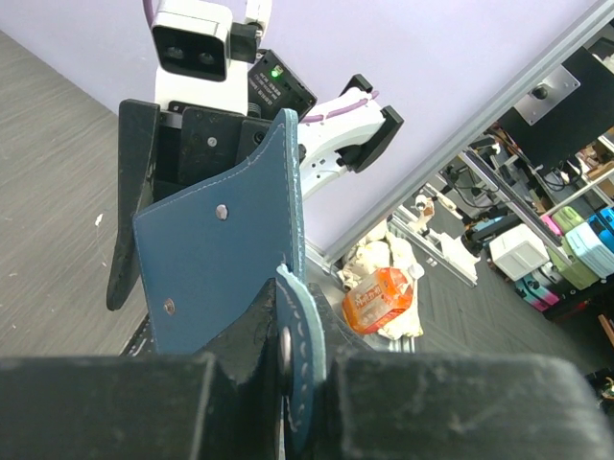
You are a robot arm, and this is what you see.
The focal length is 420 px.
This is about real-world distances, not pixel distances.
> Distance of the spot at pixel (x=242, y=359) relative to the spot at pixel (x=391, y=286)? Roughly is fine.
approximately 815 mm
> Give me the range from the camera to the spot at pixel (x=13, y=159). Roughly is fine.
approximately 648 mm
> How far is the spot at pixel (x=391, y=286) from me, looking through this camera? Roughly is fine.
approximately 864 mm
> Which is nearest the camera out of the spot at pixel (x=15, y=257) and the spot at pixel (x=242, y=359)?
the spot at pixel (x=242, y=359)
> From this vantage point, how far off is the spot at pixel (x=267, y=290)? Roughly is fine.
approximately 126 mm
